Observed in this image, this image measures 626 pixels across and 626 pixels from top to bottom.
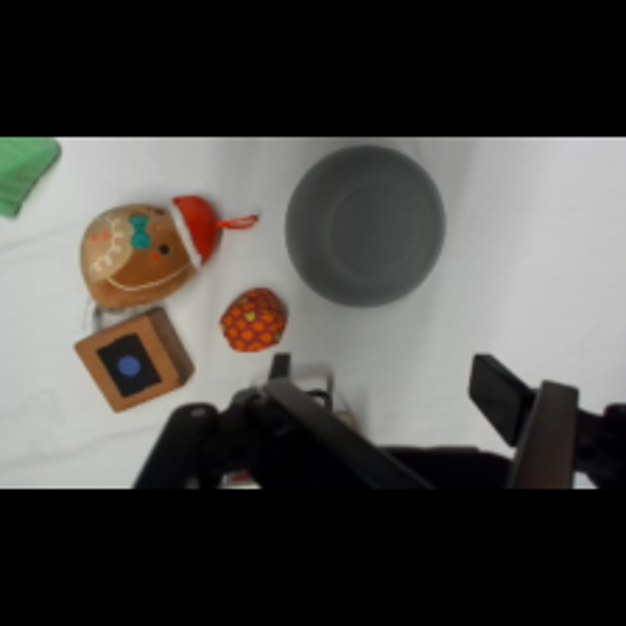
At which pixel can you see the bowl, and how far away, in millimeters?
(367, 224), 320 millimeters

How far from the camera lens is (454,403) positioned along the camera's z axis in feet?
1.407

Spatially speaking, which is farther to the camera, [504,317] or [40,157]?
[504,317]

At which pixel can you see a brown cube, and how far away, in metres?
[132, 359], 0.362 metres

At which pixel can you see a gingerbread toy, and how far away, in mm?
(141, 252), 299 mm

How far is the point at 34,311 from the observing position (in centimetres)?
38.0

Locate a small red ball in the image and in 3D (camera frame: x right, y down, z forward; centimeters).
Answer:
(252,319), at (-6.2, 0.3, 34.4)

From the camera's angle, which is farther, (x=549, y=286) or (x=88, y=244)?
(x=549, y=286)

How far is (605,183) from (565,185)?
1.78 inches

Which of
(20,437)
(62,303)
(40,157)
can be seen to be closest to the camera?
(40,157)

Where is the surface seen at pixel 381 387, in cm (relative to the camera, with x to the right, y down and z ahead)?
(8.3, 8.7, 42.0)

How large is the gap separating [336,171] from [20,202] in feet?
1.075

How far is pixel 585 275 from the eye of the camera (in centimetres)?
40.0

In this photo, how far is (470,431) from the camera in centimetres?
43.8

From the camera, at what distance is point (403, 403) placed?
1.397ft

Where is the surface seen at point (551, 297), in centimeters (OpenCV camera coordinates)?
(28.5, -2.4, 40.4)

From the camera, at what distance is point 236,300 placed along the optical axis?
0.371m

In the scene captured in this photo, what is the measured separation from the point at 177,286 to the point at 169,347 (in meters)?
0.081

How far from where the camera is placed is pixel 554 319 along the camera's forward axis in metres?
0.411

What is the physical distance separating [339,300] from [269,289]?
3.32 inches

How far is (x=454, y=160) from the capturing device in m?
0.365
